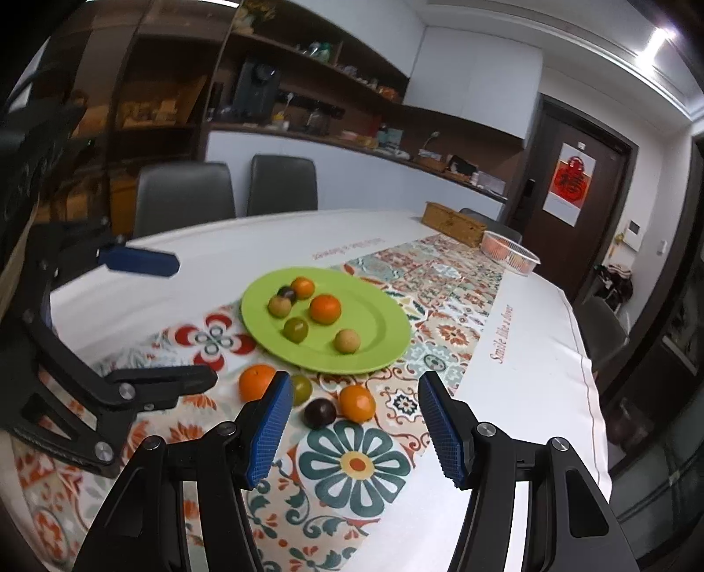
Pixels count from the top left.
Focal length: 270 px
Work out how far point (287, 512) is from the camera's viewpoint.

5.7in

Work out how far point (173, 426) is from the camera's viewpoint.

6.7in

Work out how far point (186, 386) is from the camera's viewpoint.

3.9in

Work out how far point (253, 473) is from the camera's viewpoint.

2.5in

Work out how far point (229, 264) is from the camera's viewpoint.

16.3in

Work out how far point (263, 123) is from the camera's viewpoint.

48.9in

